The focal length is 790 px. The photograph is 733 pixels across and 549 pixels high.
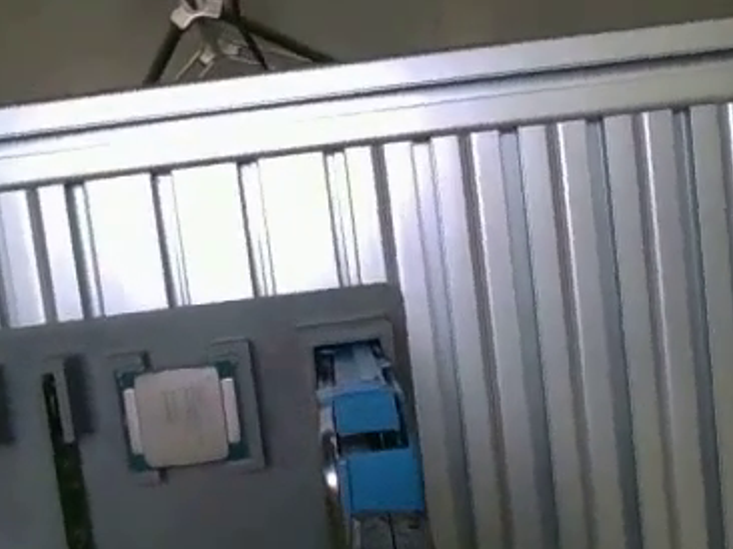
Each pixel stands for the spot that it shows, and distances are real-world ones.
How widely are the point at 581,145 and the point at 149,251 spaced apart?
0.20 meters

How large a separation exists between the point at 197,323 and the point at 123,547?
0.11m

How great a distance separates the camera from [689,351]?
37.5cm

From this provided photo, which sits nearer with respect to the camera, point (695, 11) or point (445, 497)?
point (445, 497)

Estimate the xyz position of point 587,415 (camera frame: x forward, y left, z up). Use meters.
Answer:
(0.373, -0.103, -0.067)

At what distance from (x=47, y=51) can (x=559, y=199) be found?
39.02 inches

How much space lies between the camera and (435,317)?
0.37 m

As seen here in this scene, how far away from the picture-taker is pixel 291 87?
0.36 m

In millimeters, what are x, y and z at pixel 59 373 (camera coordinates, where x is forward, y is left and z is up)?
(326, 130, -42)

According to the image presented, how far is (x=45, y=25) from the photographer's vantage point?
1141 mm

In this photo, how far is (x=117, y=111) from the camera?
0.35 metres

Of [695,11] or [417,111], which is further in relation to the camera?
[695,11]

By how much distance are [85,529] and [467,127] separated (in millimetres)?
251

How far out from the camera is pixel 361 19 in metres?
1.14

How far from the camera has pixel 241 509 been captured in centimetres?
35.7

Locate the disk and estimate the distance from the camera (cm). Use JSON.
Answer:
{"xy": [369, 427], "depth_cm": 20.4}

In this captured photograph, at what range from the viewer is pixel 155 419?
339mm

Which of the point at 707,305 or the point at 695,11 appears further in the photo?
the point at 695,11
